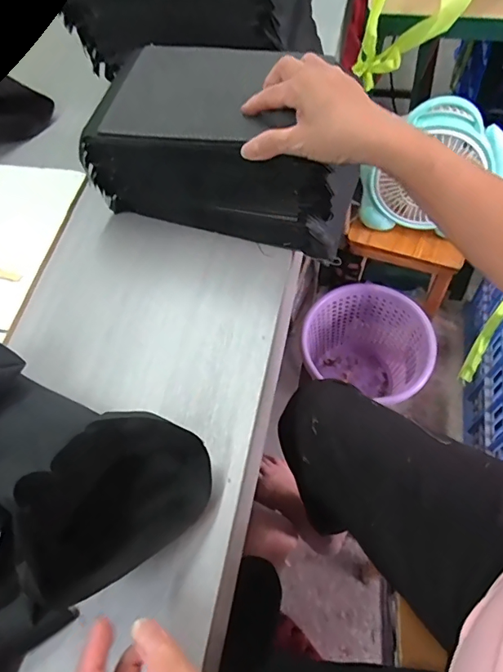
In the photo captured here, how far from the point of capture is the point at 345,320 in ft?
3.716

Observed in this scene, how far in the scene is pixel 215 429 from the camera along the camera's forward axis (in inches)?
17.72

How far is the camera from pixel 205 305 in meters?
0.526

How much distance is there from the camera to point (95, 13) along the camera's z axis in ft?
1.861

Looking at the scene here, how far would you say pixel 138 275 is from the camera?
552mm

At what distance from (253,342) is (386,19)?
60.1 cm

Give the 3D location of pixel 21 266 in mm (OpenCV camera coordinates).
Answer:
(-274, -83, 561)

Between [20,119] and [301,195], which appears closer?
[301,195]

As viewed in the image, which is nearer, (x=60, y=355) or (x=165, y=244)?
(x=60, y=355)

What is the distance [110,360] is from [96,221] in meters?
0.202

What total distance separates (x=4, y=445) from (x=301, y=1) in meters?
0.657

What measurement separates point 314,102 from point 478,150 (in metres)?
0.499

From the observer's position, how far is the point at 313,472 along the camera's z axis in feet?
1.854

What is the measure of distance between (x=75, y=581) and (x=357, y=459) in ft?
1.001

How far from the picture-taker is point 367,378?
123.3 cm

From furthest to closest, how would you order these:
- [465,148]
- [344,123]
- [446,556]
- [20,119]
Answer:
[465,148], [20,119], [446,556], [344,123]

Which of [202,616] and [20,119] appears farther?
[20,119]

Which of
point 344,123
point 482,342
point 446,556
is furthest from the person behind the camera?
point 482,342

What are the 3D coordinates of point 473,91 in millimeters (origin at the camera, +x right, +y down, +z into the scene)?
(703, -773, 1495)

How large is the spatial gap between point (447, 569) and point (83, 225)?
1.839 feet

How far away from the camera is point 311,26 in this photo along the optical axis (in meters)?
0.682

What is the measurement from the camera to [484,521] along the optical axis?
468 mm

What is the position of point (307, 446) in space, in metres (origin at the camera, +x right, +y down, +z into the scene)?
(0.067, 0.132, 0.561)
